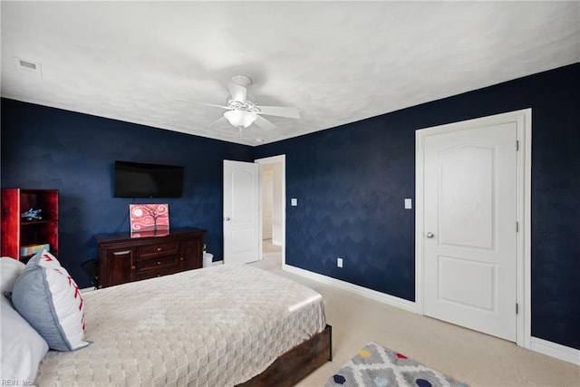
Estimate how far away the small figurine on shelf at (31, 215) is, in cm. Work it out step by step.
Opposite edges: (21, 214), (42, 214)
Actual size ≈ 22.9 cm
Size in pixels = 42 - 21 = 21 px
Focal length ≈ 260 px
Distance from the camera = focal length × actual size / size in pixels = 260 × 22.9 / 21 = 283.5 cm
